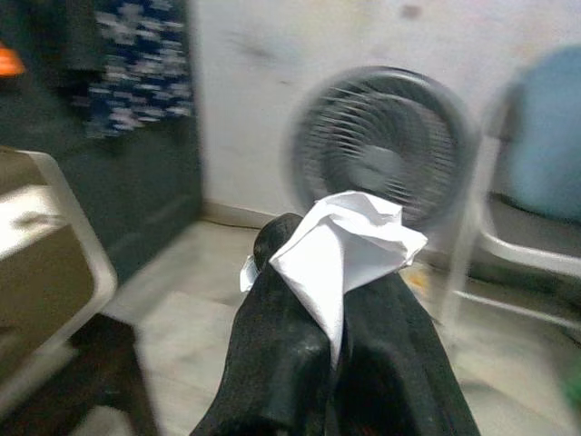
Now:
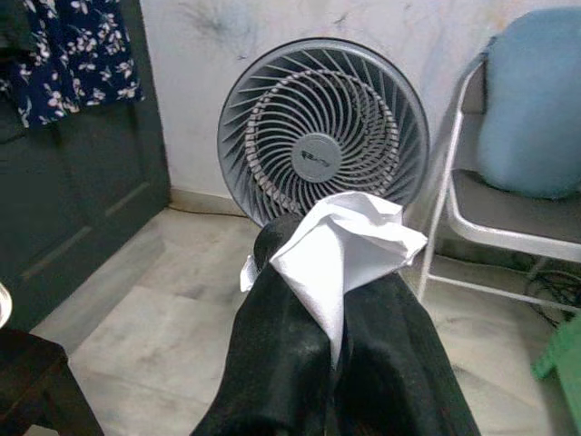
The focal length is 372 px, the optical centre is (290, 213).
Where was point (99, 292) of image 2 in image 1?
[140, 294]
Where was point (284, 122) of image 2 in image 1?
[343, 136]
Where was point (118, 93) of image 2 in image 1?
[170, 110]
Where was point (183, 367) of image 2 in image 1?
[219, 368]
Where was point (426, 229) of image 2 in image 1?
[453, 250]
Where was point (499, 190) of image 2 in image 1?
[529, 212]
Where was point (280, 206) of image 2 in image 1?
hidden
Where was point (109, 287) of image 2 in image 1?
[149, 290]
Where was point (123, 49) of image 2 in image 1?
[179, 72]
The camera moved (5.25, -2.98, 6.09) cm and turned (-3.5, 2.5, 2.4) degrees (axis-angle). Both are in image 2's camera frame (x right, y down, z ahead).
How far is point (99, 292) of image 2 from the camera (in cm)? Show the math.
Same point in image 1: (140, 294)
Lens distortion: small
With the camera's turn undone = (140, 294) rotated by (3.5, -2.5, -2.4) degrees = (126, 278)
Parallax in x = 126 − 99 = 27 px
Pixels from centre = 126 − 290 = -164 px
Depth = (focal length × move right − pixels from centre × move ahead) / parallax = (372 × 5.25 − (-164) × 6.09) / 27 = (1953 − (-998.76)) / 27 = 2951.76 / 27 = 109.3 cm
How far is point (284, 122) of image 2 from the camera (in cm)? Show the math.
Same point in image 1: (343, 136)
Lens distortion: small
With the camera's turn undone = (343, 136) rotated by (3.5, -2.5, -2.4) degrees = (323, 111)
Parallax in x = 323 − 284 = 39 px
Pixels from centre = 323 − 290 = 33 px
Depth = (focal length × move right − pixels from centre × move ahead) / parallax = (372 × 5.25 − 33 × 6.09) / 39 = (1953 − 200.97) / 39 = 1752.03 / 39 = 44.9 cm
